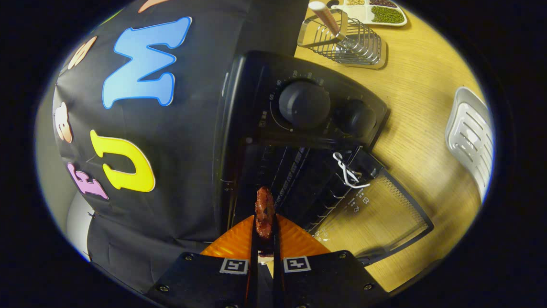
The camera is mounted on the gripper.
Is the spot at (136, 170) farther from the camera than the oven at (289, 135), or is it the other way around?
spot at (136, 170)
